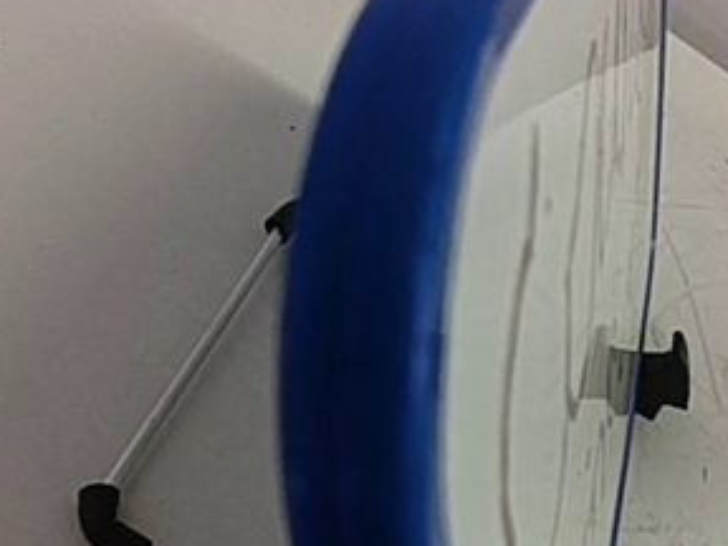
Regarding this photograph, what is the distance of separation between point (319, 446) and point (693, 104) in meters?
0.581

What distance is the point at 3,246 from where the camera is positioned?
0.914 ft

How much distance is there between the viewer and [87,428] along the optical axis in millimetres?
244

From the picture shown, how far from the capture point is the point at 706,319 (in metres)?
0.388

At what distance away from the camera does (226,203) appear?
33.1cm

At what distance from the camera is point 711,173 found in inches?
19.68

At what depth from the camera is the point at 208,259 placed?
1.008 feet

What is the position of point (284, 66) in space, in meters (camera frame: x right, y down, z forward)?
(-0.040, -0.100, 0.411)

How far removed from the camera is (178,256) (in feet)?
0.996

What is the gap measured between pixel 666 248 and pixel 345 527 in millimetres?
407

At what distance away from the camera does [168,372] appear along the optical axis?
267mm

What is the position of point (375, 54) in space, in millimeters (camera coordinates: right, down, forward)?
(0, -12, 47)

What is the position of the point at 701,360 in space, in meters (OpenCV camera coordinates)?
(0.152, 0.038, 0.366)

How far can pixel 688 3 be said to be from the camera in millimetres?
649

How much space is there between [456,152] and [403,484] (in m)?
0.017

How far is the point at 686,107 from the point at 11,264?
450 mm

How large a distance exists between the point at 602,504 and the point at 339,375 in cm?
26.4
